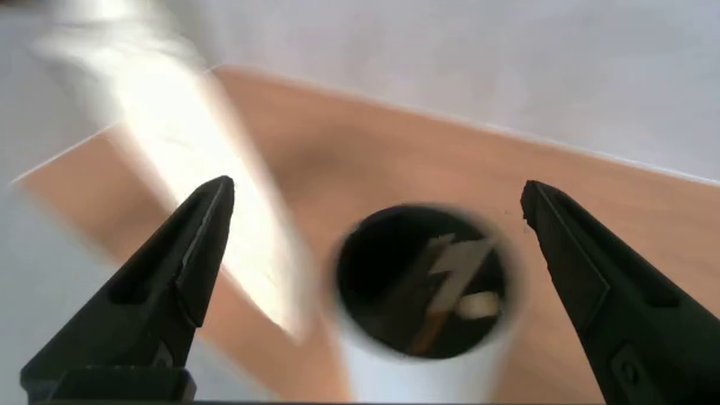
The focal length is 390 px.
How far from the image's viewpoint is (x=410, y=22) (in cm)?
70.1

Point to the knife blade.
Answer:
[253, 241]

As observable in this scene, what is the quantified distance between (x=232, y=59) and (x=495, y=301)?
1.05 metres

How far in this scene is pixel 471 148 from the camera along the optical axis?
0.73 m

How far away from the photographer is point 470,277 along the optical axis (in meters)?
0.29

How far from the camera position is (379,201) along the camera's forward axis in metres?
0.65

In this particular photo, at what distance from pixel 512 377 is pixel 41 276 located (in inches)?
40.41

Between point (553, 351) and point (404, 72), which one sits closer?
point (553, 351)

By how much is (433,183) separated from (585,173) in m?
0.25

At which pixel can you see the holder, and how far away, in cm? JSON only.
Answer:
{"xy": [425, 300], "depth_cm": 28.0}

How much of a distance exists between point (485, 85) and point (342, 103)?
0.34m

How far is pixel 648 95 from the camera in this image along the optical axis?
22.15 inches

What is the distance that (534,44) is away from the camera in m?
0.60

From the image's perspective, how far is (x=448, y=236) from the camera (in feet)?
1.04

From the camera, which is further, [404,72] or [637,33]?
[404,72]

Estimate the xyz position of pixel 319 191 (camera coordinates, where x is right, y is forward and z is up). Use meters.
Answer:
(-0.074, 0.692, 0.020)

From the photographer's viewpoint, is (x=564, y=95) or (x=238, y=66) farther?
(x=238, y=66)

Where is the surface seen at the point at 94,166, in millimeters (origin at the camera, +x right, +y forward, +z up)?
(-628, 891, 85)

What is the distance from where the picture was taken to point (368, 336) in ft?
0.86
